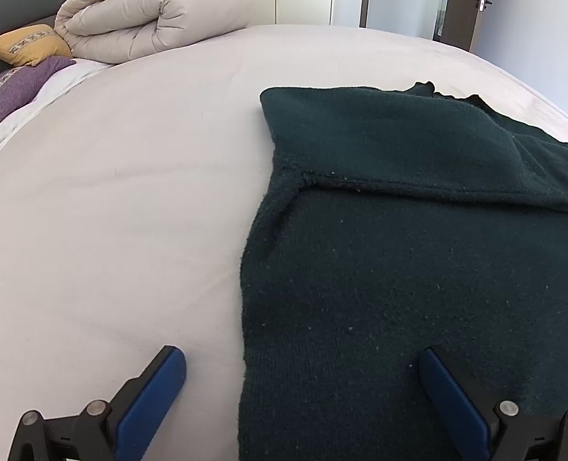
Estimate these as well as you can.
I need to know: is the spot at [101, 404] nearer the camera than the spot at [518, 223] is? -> yes
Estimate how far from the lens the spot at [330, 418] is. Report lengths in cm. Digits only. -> 8.8
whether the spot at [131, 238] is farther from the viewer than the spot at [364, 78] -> no
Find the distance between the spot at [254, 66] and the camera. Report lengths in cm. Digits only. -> 44.0
